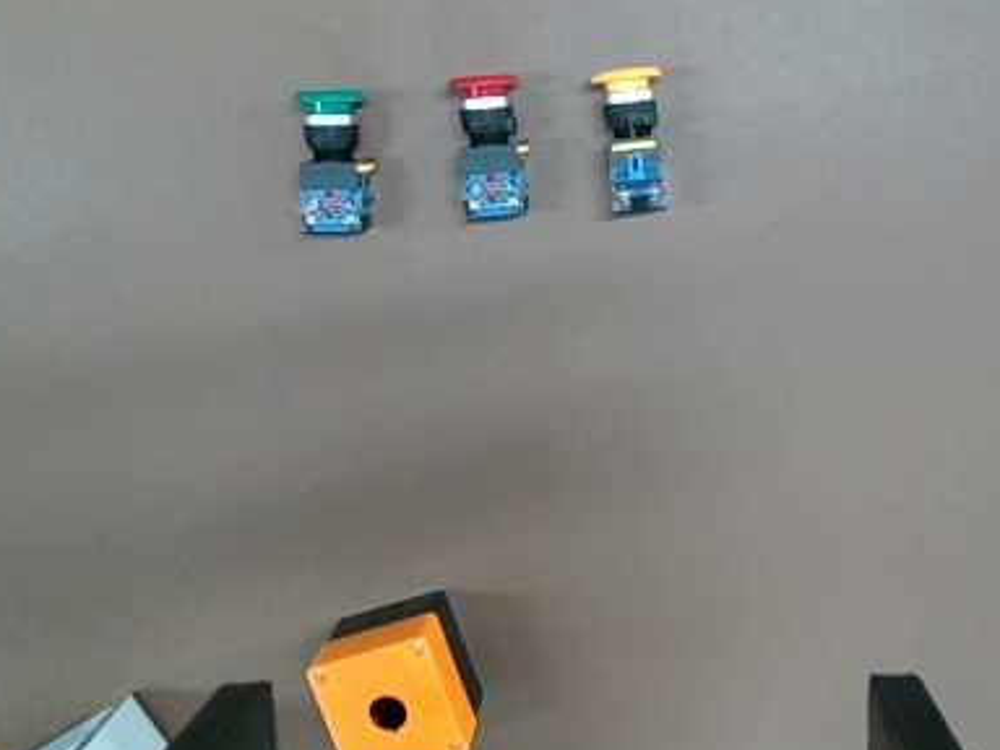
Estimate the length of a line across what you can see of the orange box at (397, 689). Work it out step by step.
Actual size ~ 8.9 cm
Edges: (320, 712), (473, 668)
Size in pixels = sqrt((473 - 320)**2 + (712 - 668)**2) = 159 px
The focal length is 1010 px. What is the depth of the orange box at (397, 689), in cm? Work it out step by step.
Distance = focal length * actual size / size in pixels = 1010 * 8.9 / 159 = 56.5 cm
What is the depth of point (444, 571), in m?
0.619
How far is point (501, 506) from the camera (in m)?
0.611
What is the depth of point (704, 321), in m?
0.591
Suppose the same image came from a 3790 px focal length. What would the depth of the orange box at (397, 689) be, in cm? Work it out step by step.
Distance = focal length * actual size / size in pixels = 3790 * 8.9 / 159 = 212.1 cm
